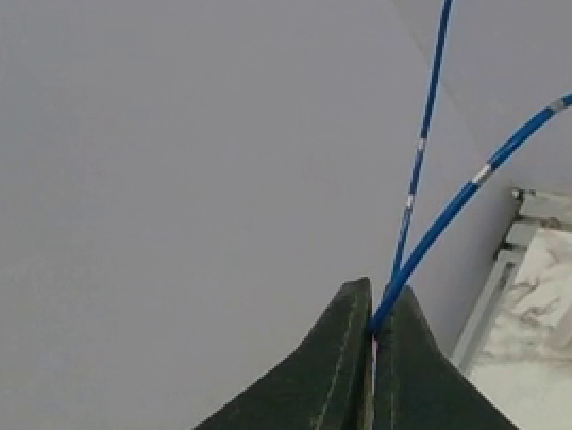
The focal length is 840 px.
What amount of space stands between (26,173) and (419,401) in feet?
1.251

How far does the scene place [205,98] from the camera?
50.8 centimetres

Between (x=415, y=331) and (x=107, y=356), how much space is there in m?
0.397

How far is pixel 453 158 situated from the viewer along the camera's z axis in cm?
69.1

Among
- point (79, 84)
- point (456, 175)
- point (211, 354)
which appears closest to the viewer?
point (79, 84)

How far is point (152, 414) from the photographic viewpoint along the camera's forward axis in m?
0.516

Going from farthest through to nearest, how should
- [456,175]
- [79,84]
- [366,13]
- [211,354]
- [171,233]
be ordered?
[456,175] → [366,13] → [211,354] → [171,233] → [79,84]

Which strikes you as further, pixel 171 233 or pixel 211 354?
pixel 211 354

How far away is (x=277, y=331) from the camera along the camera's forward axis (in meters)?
0.577

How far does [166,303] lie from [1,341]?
98 mm

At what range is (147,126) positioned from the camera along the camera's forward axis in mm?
484

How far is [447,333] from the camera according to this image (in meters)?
0.698

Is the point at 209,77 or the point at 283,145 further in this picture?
the point at 283,145

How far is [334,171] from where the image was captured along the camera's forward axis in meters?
0.593

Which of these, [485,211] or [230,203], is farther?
[485,211]

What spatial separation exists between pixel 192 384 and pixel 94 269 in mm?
106

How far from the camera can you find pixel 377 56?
60.6 cm

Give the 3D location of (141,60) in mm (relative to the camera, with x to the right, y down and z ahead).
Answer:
(-78, -85, 475)

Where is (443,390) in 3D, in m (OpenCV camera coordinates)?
(0.017, 0.019, 0.092)

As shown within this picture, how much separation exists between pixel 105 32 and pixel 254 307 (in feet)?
0.662

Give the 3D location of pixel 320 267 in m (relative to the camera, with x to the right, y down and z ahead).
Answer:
(0.025, 0.037, 0.597)

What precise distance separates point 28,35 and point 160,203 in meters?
0.119

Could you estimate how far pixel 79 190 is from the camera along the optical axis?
0.462 meters
